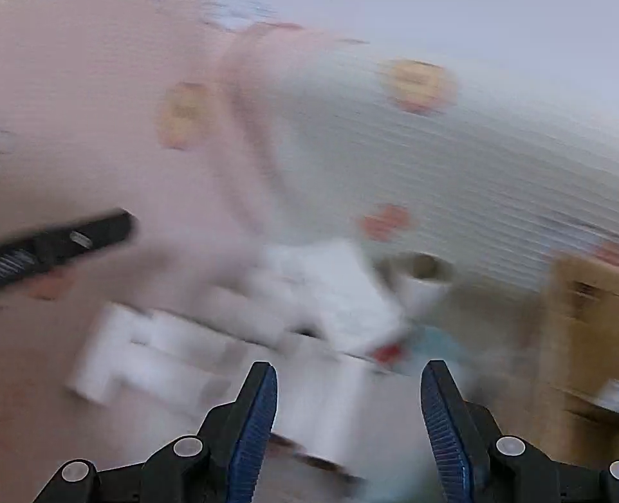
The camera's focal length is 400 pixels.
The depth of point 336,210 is 41.2cm.
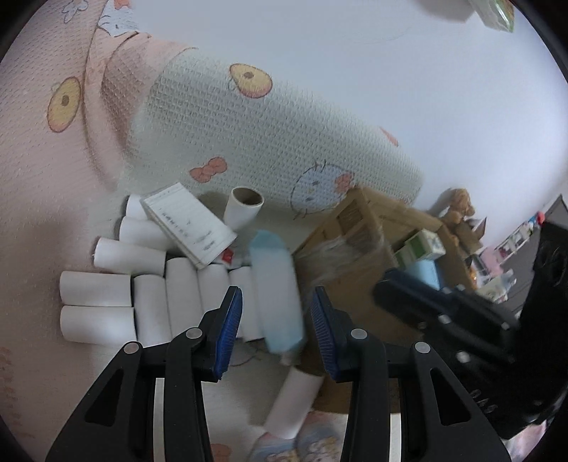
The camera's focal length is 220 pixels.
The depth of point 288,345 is 20.7cm.
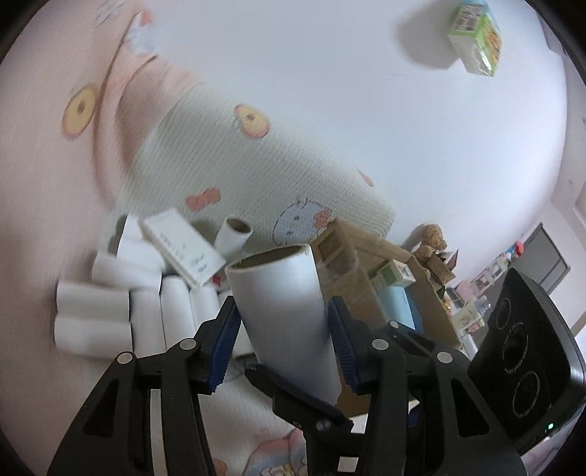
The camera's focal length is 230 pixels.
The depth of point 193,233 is 32.6cm.
